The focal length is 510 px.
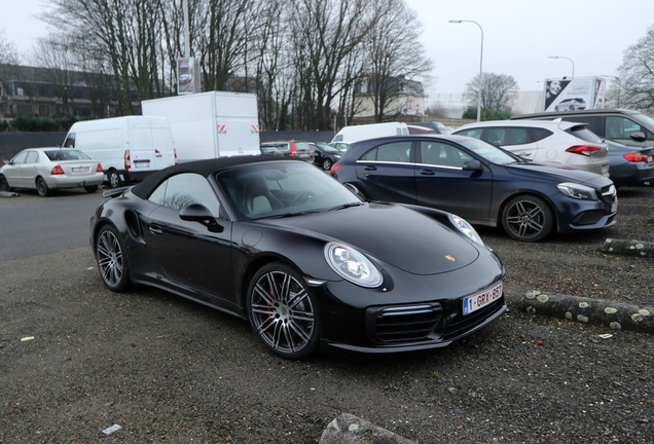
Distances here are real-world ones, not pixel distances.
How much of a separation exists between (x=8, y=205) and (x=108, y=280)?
10.7 metres

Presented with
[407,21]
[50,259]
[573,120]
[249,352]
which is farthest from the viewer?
[407,21]

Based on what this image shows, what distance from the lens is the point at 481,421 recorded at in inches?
104

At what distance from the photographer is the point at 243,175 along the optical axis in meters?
4.30

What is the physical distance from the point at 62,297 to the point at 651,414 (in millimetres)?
4894

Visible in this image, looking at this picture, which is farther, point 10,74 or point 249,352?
point 10,74

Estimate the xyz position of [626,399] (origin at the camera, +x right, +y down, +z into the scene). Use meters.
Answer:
(1.64, 0.97, 2.80)

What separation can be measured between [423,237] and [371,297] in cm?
86

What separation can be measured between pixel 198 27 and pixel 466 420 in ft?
119

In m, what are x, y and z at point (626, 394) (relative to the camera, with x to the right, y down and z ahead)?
(1.67, 0.96, 2.85)

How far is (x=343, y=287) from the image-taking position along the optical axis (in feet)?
10.3

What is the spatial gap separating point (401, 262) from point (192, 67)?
20.8m

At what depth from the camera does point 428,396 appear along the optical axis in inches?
115

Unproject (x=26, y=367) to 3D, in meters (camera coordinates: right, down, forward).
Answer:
(-2.04, 0.99, 3.46)

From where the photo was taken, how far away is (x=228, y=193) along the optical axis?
4113mm

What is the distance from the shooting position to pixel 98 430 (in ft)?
8.79

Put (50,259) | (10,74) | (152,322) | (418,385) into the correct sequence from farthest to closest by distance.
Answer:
(10,74), (50,259), (152,322), (418,385)

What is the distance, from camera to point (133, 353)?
144 inches

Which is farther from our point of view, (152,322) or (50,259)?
(50,259)

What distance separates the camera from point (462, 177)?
730 cm

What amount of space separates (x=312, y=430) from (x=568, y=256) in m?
4.53

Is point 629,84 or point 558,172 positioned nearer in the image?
point 558,172

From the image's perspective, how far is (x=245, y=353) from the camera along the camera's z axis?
361 centimetres
